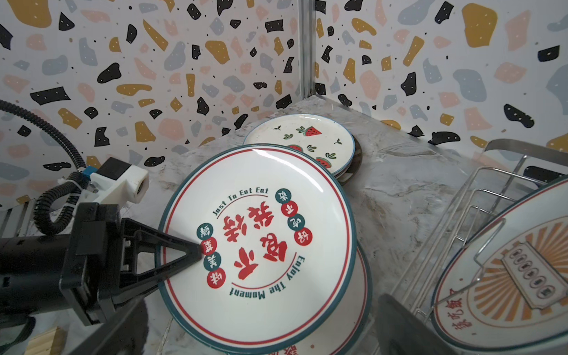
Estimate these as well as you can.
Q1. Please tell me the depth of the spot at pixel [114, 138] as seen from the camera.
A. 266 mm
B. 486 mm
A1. B.

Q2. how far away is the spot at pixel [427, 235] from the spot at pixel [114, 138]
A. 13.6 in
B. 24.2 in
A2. B.

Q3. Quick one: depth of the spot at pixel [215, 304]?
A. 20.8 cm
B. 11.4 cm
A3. A.

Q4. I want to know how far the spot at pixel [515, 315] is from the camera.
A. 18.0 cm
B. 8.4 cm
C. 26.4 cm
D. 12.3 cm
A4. A.

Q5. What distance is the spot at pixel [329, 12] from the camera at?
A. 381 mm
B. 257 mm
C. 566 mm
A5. C.

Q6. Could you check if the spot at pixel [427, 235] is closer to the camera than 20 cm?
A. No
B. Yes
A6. A.

